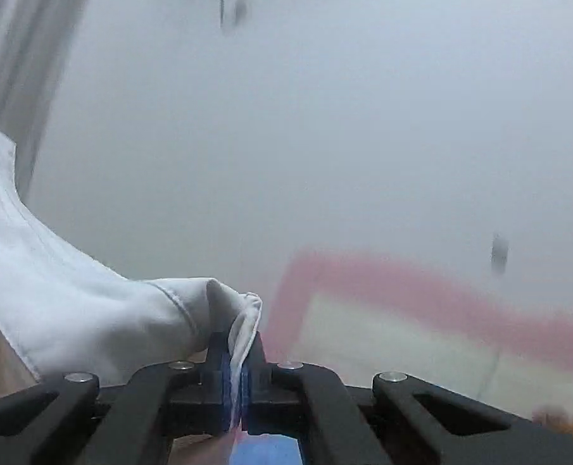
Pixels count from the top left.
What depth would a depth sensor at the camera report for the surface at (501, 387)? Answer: It's 1.21 m away.
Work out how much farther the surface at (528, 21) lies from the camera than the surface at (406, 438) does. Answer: 1.27 m.
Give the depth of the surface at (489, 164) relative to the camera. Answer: Estimated at 1.37 m.
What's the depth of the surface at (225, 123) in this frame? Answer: 1.77 m from the camera.
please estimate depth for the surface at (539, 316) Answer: The surface at (539, 316) sits about 1.24 m away.
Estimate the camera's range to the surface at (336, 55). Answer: I'd say 1.64 m.
